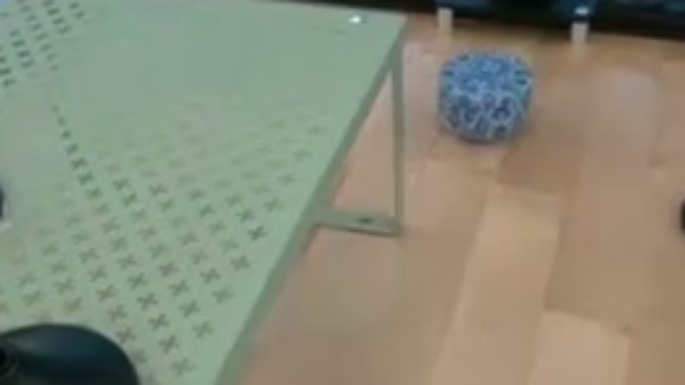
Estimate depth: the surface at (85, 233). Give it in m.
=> Approximately 0.326 m.
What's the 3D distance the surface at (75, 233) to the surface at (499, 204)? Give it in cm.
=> Approximately 28.7 cm.
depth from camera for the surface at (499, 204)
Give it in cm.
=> Approximately 53.3 cm.
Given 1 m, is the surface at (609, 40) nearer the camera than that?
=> Yes.
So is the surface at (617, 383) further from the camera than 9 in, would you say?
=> Yes.
